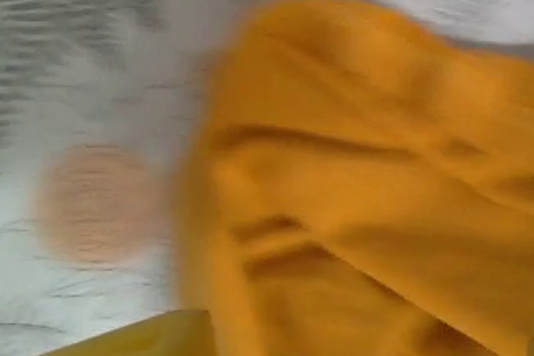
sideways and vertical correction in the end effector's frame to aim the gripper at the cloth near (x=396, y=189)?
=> Right 0.4 inches, down 1.9 inches
